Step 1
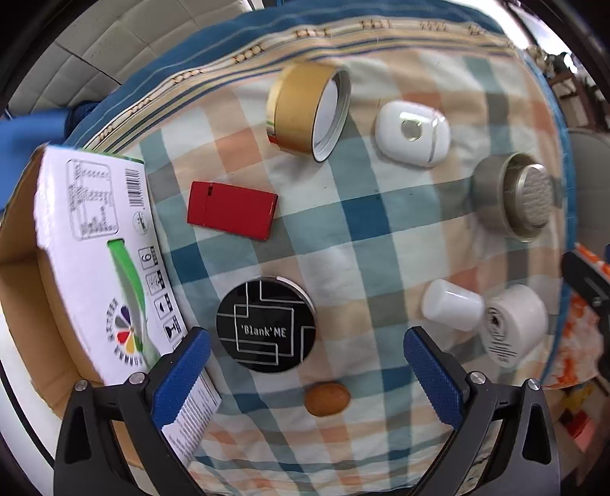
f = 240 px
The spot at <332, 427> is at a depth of 194 mm.
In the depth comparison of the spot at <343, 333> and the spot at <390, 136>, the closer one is the spot at <390, 136>.
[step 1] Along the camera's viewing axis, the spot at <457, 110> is 119 mm out.
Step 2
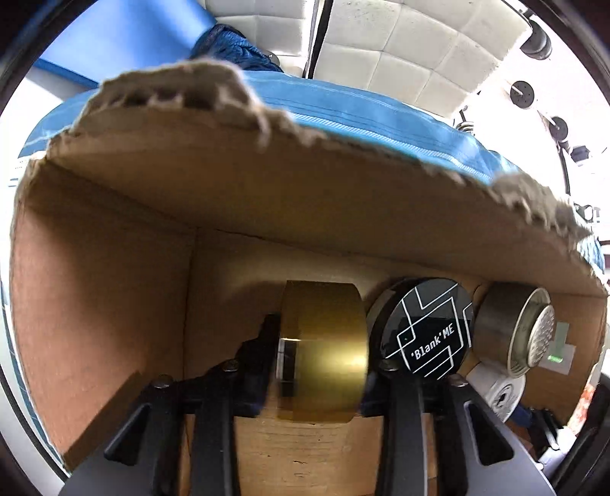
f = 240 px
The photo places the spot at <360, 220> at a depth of 62 mm.
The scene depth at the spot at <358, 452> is 140 mm.
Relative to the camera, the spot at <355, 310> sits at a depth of 85 mm.
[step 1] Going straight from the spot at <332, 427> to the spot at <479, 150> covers 283 mm.
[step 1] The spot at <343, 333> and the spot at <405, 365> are 68 mm apart.
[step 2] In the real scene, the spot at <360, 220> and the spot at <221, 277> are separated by 91 mm, point to point.
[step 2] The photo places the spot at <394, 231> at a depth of 68 mm.
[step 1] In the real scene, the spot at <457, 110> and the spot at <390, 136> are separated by 63 mm, point to point.
